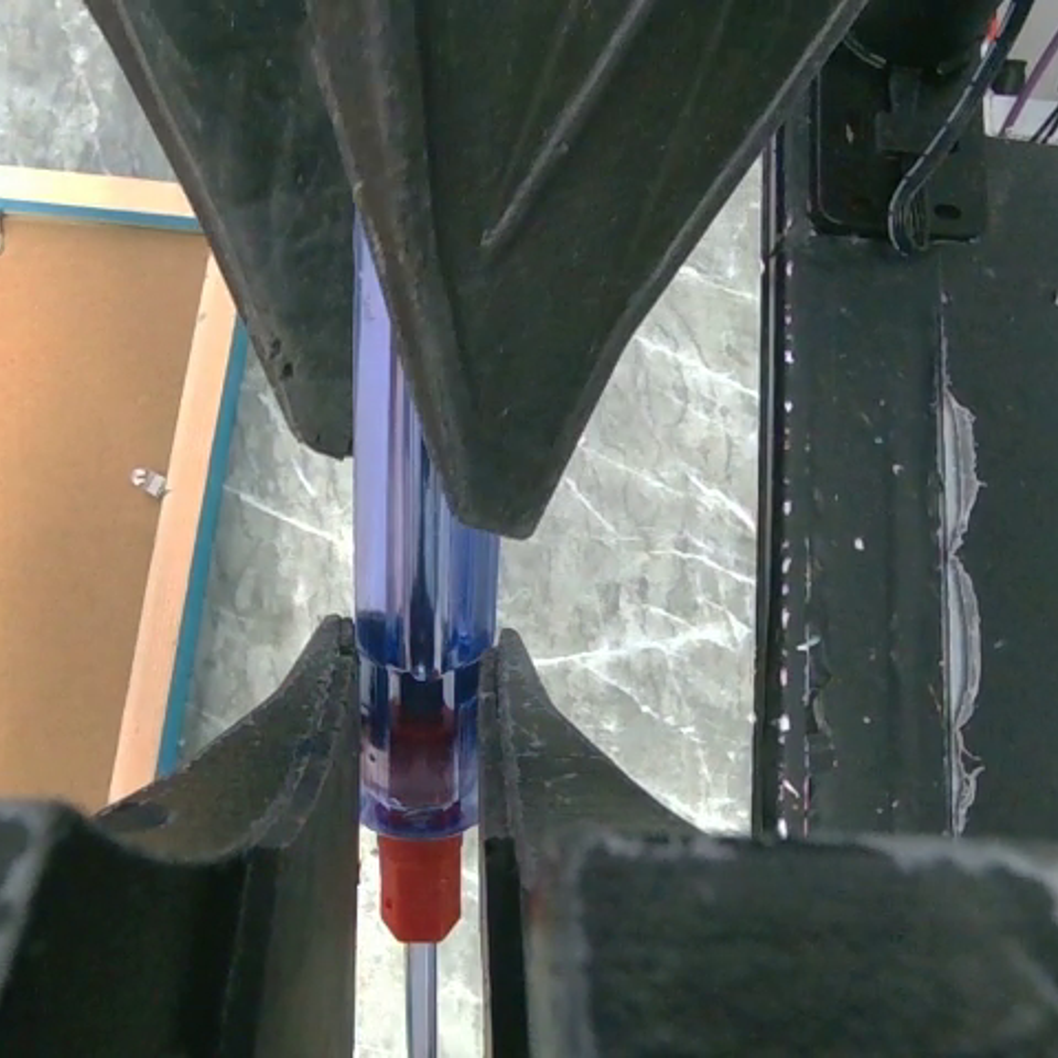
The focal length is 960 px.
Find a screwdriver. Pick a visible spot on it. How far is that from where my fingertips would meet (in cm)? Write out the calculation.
Where the fingertips would meet: pixel (434, 647), depth ≈ 14.9 cm
Screwdriver: pixel (426, 560), depth ≈ 12.6 cm
Forward = object depth − fingertip depth = 12.6 − 14.9 = -2.3 cm
Right of the fingertips ≈ 0.0 cm
Down from the fingertips ≈ -1.4 cm
Straight-line distance = √(forward² + right² + down²) = √((-2.3)² + 0.0² + (-1.4)²) = 2.7 cm
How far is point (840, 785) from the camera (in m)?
0.338
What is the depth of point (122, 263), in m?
0.370
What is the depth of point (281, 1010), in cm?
6.7
